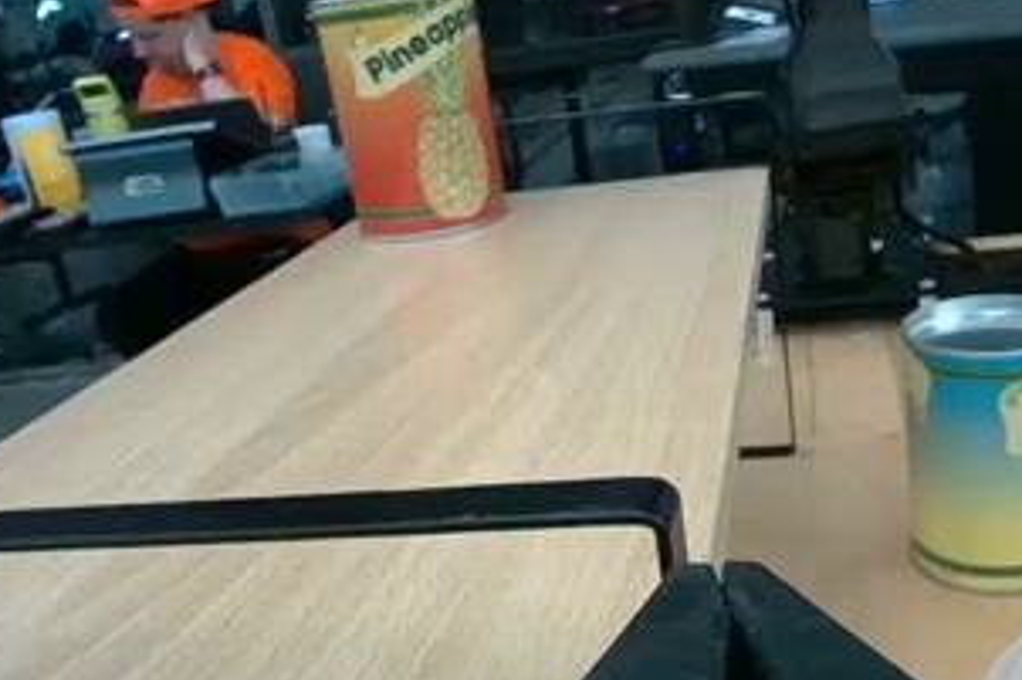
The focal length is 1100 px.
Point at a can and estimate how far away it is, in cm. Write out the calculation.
Position in the image: (1000, 340)
Opposite edges: (994, 296), (994, 590)
Size in pixels = 590 − 296 = 294 px
Actual size ≈ 11.4 cm
Depth = focal length × actual size ÷ size in pixels = 1100 × 11.4 ÷ 294 = 42.7 cm
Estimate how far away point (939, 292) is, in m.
0.73
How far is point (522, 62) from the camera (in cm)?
335.6
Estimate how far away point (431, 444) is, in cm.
25.0
